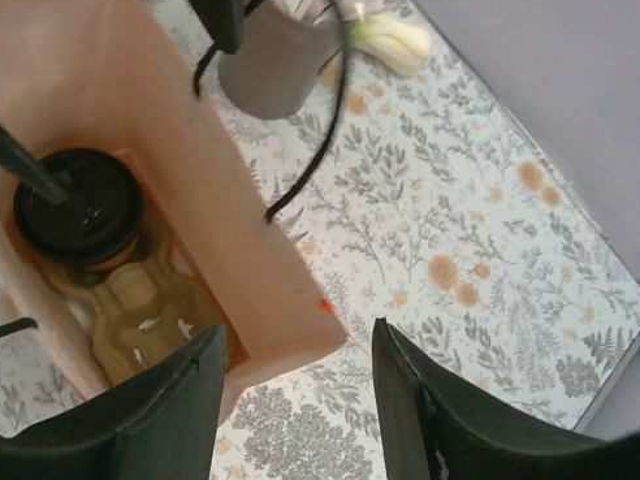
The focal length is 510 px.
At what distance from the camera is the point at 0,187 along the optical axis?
0.341 m

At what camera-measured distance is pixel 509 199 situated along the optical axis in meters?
0.661

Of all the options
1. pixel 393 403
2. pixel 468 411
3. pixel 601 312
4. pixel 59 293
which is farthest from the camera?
pixel 601 312

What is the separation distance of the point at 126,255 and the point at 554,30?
0.546 meters

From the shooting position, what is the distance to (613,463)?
0.129ft

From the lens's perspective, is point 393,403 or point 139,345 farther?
point 139,345

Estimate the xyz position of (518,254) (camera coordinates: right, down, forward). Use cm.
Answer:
(24.6, 1.8, 64.1)

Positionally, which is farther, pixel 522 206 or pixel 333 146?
pixel 522 206

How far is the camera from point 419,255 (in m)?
0.589

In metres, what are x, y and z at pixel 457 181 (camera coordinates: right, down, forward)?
(0.168, -0.071, 0.639)

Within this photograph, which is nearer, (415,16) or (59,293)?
(59,293)

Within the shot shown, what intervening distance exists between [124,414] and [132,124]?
1.111ft

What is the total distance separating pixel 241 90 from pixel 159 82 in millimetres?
242

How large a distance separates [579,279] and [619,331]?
0.087 metres

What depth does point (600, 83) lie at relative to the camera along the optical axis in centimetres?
61.7

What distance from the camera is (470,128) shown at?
67.1cm

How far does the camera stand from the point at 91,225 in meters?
0.354

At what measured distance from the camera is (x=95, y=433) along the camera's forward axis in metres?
0.069

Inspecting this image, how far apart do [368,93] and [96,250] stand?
39.3 cm

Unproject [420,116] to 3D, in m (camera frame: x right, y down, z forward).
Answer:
(0.125, -0.153, 0.647)

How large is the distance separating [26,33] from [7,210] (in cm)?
15.3

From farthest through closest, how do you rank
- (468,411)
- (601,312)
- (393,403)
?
(601,312), (393,403), (468,411)

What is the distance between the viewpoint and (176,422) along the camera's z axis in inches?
3.54
